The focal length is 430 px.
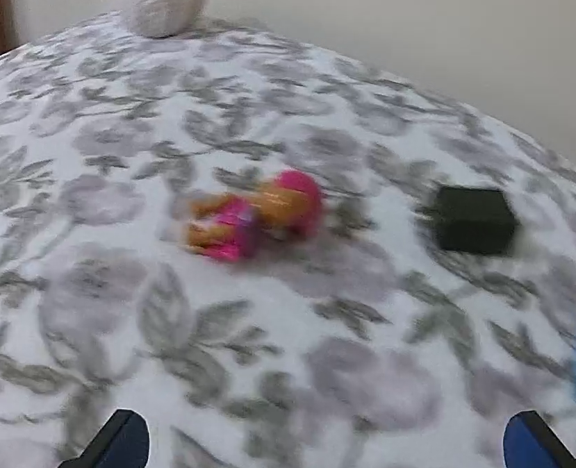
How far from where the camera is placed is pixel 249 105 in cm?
37.4

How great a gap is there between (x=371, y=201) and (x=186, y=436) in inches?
7.62

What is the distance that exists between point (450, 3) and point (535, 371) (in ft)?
1.290

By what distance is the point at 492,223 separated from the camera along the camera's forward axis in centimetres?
24.7

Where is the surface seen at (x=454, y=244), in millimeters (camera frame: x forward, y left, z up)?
(259, -106, -5)

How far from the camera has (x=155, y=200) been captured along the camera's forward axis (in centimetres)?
27.5

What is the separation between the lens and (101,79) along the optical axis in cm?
40.7

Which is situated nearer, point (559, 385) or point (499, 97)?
point (559, 385)

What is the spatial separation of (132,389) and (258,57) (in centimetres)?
38.8

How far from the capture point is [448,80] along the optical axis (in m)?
0.448

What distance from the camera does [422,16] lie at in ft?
1.410

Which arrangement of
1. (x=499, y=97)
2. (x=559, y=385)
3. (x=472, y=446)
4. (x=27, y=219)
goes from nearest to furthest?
(x=472, y=446), (x=559, y=385), (x=27, y=219), (x=499, y=97)

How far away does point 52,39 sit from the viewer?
20.46 inches

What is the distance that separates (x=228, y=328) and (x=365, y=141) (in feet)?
0.674

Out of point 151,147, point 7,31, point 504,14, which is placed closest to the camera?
point 151,147

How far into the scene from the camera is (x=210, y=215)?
23.9 cm

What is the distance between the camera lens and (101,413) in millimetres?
171

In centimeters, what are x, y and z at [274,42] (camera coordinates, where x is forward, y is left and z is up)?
(49.5, 2.0, 23.9)

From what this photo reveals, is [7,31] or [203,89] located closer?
[203,89]

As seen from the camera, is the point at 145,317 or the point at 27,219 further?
the point at 27,219

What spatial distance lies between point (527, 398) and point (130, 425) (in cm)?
19.7

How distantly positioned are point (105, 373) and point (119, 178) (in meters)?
0.152

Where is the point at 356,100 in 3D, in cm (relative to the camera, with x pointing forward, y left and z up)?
(39.8, -6.4, 13.1)
